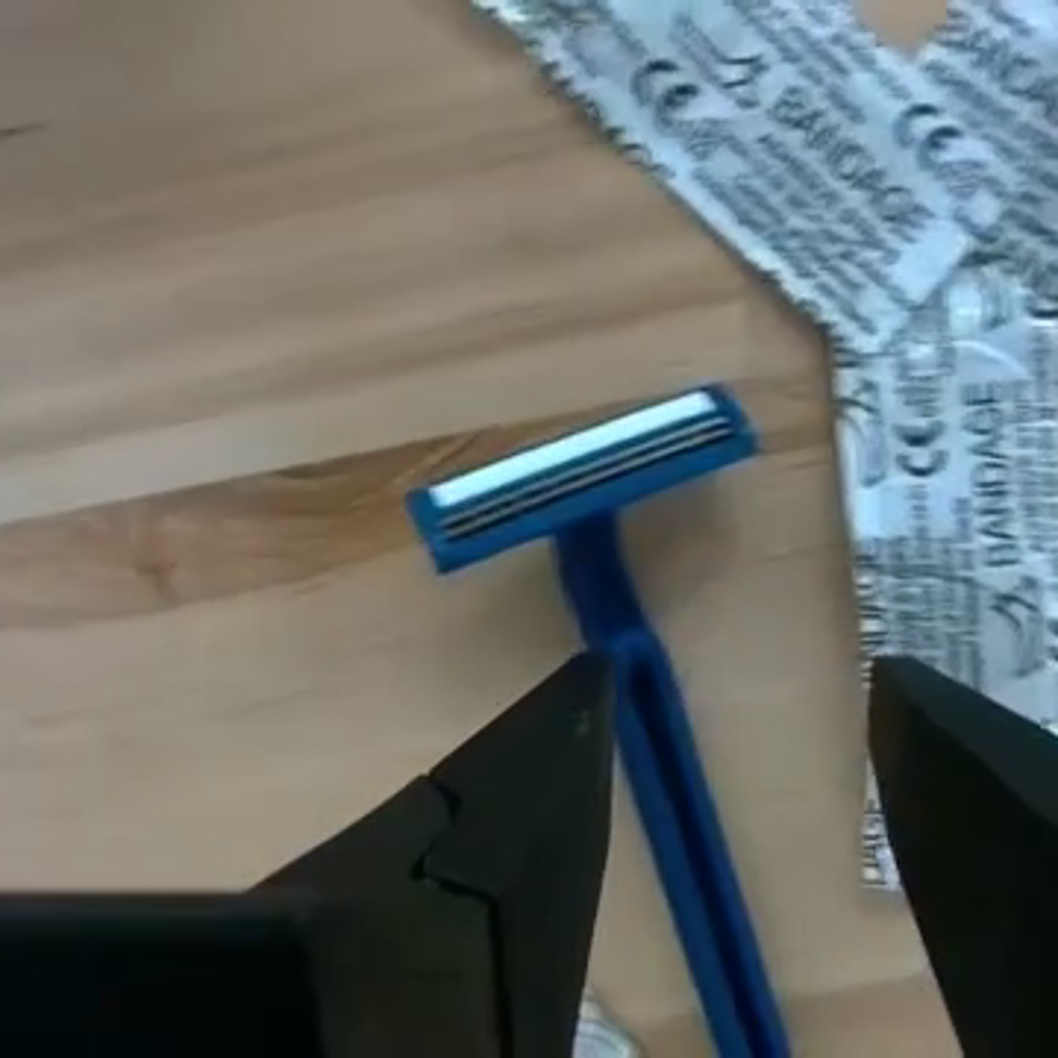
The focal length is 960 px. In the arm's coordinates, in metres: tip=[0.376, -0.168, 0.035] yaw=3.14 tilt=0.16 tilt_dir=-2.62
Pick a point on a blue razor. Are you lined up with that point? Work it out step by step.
Blue razor: pixel (615, 592)
Going straight down, the gripper lands at: (702, 640)
Gap right in the picture ≈ -0.012 m
Gap up in the picture ≈ 0.008 m
Picture right, in the arm's axes = (cos(yaw), sin(yaw)) = (cos(3.14), sin(3.14)) = (-1.000, 0.002)
Picture up, in the arm's axes = (-sin(yaw), cos(yaw)) = (-0.002, -1.000)
Move = gap right × picture right + gap up × picture up = -0.012 × (-1.000, 0.002) + 0.008 × (-0.002, -1.000) = (0.012, -0.008) m
Target = tip + move = (0.376, -0.168) + (0.012, -0.008) = (0.388, -0.176) m
Length of the move = √(0.012² + (-0.008)²) = 0.014 m
Lined up (within 0.02 m)? 0.014 < 0.02, so yes
